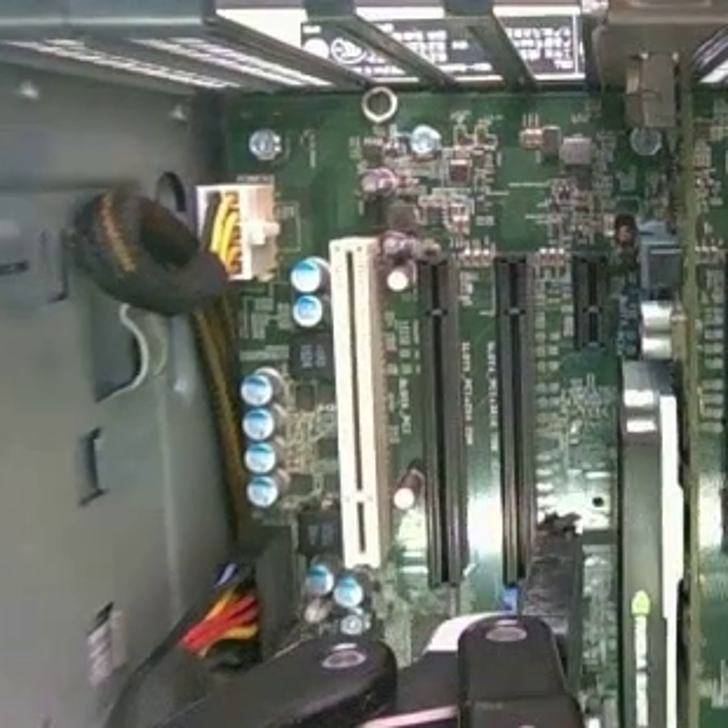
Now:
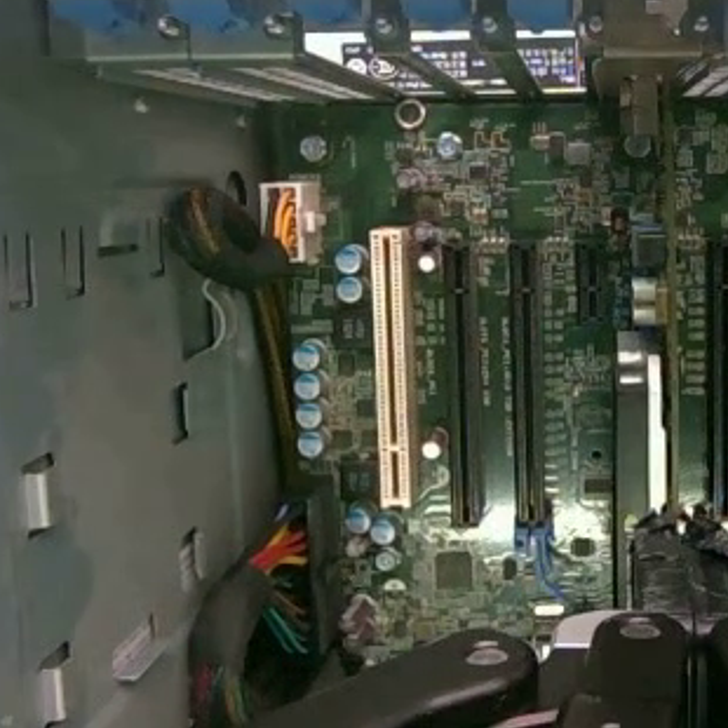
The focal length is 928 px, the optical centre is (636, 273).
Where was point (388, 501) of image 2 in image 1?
[353, 559]
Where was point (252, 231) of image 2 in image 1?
[189, 243]
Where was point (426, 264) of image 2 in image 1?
[397, 280]
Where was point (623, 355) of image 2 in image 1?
[631, 392]
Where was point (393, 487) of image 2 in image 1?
[358, 542]
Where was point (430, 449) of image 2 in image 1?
[403, 497]
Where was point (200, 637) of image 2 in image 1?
out of view
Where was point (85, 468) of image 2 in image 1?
out of view
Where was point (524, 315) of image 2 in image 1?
[513, 340]
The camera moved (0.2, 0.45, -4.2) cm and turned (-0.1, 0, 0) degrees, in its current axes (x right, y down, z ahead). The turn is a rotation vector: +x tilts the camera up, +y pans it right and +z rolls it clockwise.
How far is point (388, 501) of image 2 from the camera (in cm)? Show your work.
Match in image 1: (353, 559)
Lens distortion: small
With the camera's turn undone = (353, 559) rotated by (0.1, 0, 0) degrees = (353, 557)
Disparity in y = 557 − 501 = 56 px
Pixels from centre = 557 − 273 = 284 px
Depth = (focal length × move down − pixels from centre × move ahead) ÷ disparity = (928 × 0.45 − 284 × (-4.2)) ÷ 56 = (417.6 − (-1192.8)) ÷ 56 = 1610.4 ÷ 56 = 28.8 cm
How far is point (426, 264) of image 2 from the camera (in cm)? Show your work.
Match in image 1: (397, 280)
Lens distortion: small
With the camera's turn undone = (397, 280) rotated by (0.1, 0, 0) degrees = (397, 278)
Disparity in x = 397 − 426 = -29 px
Pixels from centre = 397 − 636 = -239 px
Depth = (focal length × move right − pixels from centre × move ahead) ÷ disparity = (928 × 0.2 − (-239) × (-4.2)) ÷ (-29) = (185.6 − 1003.8) ÷ (-29) = -818.2 ÷ (-29) = 28.2 cm
